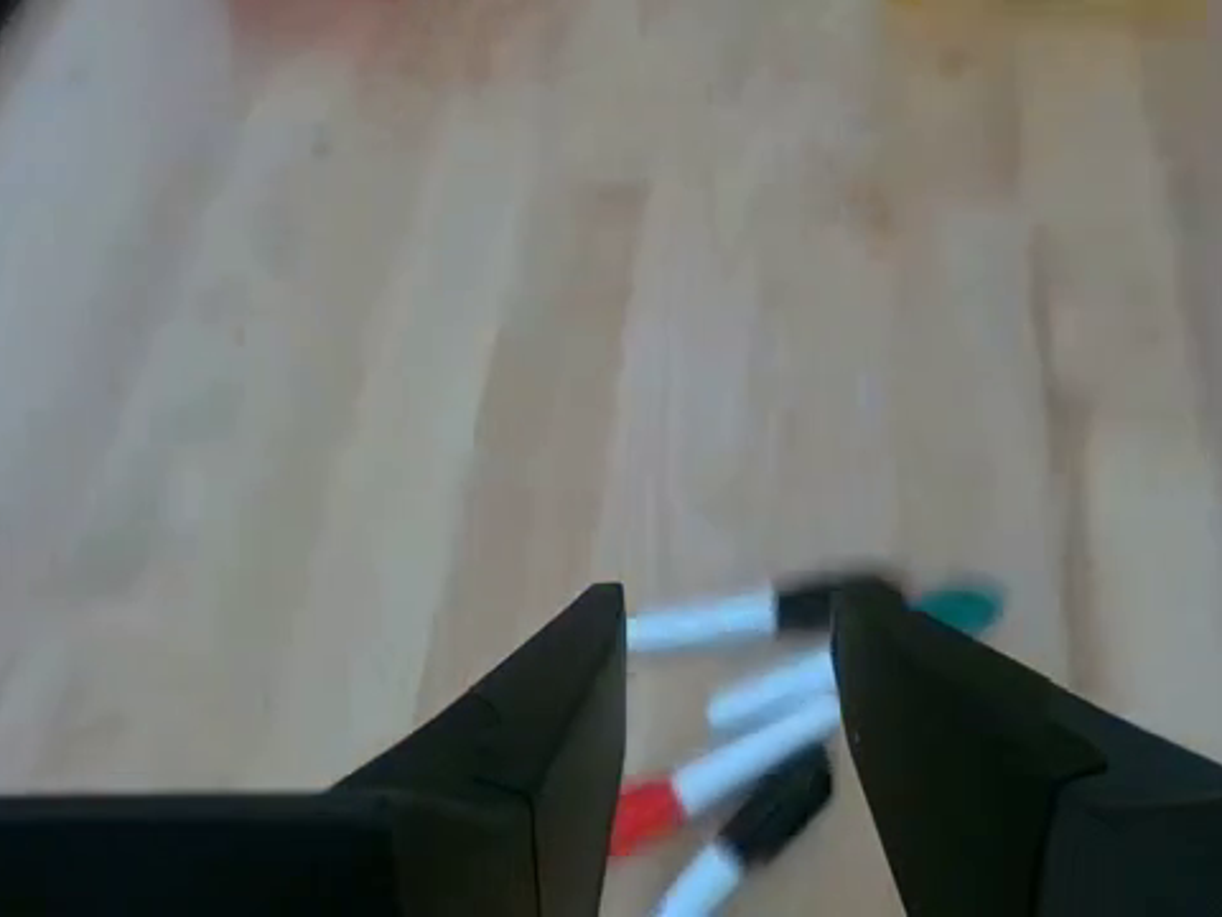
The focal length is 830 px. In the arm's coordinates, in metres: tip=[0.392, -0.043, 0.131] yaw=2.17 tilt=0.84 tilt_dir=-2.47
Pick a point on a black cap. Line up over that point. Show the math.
Black cap: at (785, 801)
Going straight down, the gripper lands at: (721, 758)
Error right in the image ≈ 0.017 m
Error up in the image ≈ -0.011 m
Image right, in the arm's axes = (cos(yaw), sin(yaw)) = (cos(2.17), sin(2.17)) = (-0.564, 0.826)
Image up, in the arm's axes = (-sin(yaw), cos(yaw)) = (-0.826, -0.564)
Move = error right × image right + error up × image up = 0.017 × (-0.564, 0.826) + (-0.011) × (-0.826, -0.564) = (-0.001, 0.020) m
Target = tip + move = (0.392, -0.043) + (-0.001, 0.020) = (0.391, -0.023) m
Distance to move = √((-0.001)² + 0.020²) = 0.02002 m
Lined up before moving (within 0.02 m)? 0.02002 ≥ 0.02, so no
